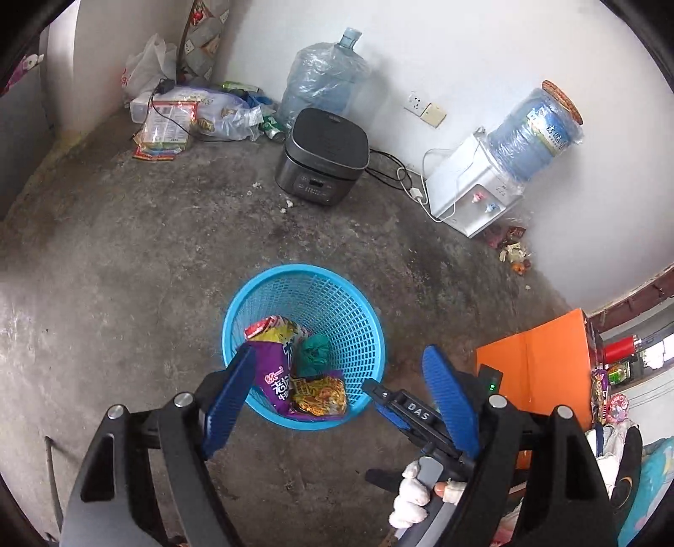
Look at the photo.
Query: For this image, determine the depth of the orange box at pixel x=535, y=370.
Result: 0.553 m
Query: which is deeper point x=487, y=99 or the dark rice cooker at pixel x=322, y=158
Result: Point x=487, y=99
Query: depth of point x=445, y=401
Result: 0.091 m
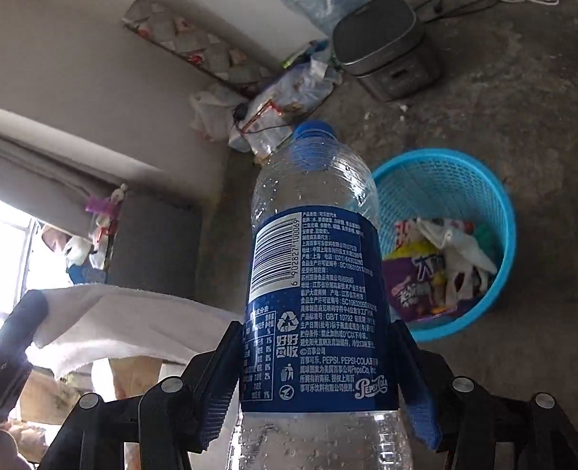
Query: For this image, determine the depth of point x=499, y=365.
Result: 0.354 m
Query: which is deeper point x=377, y=433 or point x=181, y=185
Result: Point x=181, y=185
Query: depth of point x=178, y=135
Result: 1.202 m
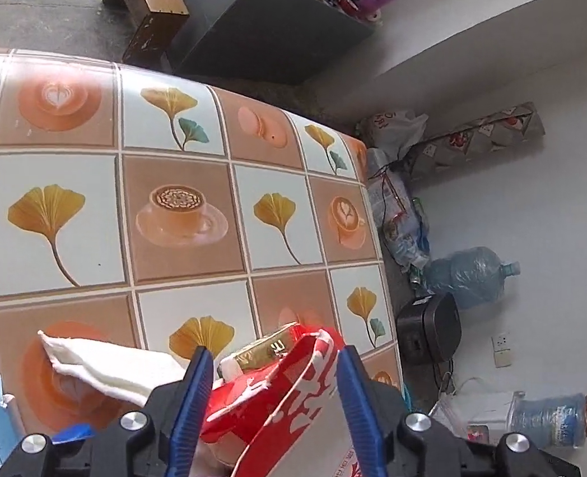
Query: For this image, determine the depth of point x=556, y=229.
Result: 1.219 m
Query: which is deeper the red-and-white snack bag at pixel x=299, y=457 or the wooden stool at pixel x=147, y=3
Result: The wooden stool
Query: depth of point x=494, y=79
Result: 1.235 m
